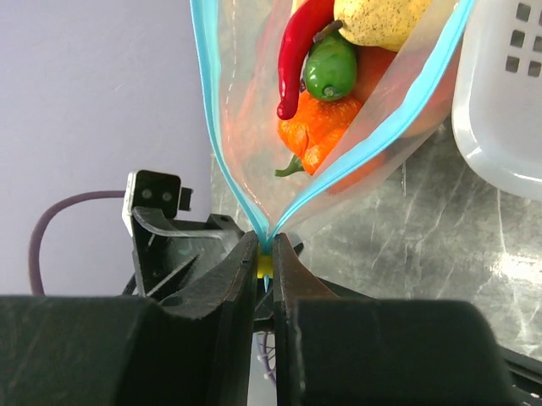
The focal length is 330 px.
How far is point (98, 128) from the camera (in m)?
0.641
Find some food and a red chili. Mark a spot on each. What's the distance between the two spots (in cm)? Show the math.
Food: at (330, 75), depth ≈ 17.6 cm
Red chili: at (313, 16), depth ≈ 17.7 cm
Offset across the image ≈ 3.3 cm
Depth offset = 17.7 - 17.6 = 0.1 cm
Straight-line distance = sqrt(offset across the image^2 + depth offset^2) = sqrt(3.3^2 + 0.1^2) = 3.3 cm
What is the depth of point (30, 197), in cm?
58.8
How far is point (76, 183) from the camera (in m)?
0.624
